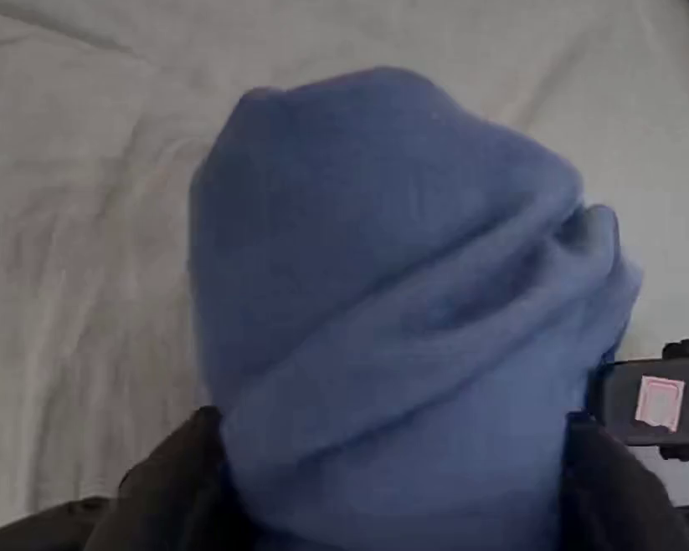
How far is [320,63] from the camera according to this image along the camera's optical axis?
0.593 feet

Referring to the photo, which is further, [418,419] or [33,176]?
[33,176]

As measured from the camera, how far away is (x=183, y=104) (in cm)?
14.8

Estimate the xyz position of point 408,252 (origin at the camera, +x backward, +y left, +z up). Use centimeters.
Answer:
(-9.1, -1.2, 0.4)

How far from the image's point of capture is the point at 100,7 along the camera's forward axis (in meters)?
0.135

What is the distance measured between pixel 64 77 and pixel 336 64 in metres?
0.109

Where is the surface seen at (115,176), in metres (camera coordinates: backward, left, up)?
(-0.132, 0.070, 0.027)

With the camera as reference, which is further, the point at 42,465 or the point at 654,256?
the point at 654,256

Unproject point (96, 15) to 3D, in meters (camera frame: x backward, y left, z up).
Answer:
(-0.134, 0.089, 0.085)

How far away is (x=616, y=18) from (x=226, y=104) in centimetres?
46.2

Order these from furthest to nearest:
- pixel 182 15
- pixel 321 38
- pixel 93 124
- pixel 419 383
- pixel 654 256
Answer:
pixel 654 256 → pixel 321 38 → pixel 182 15 → pixel 93 124 → pixel 419 383

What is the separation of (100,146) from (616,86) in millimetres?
396

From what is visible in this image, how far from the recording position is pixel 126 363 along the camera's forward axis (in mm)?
127

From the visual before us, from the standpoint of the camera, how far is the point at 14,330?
111mm

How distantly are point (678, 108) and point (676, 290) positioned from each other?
27.2 cm

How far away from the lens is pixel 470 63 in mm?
235

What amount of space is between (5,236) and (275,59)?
0.115 metres

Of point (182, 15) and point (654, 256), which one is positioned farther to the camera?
point (654, 256)

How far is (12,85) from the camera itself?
11.7cm

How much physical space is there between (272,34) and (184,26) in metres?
0.036

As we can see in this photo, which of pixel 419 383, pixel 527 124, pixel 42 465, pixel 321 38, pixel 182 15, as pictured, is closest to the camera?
pixel 419 383

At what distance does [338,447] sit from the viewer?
84 mm

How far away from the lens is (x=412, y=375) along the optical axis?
8.3 cm
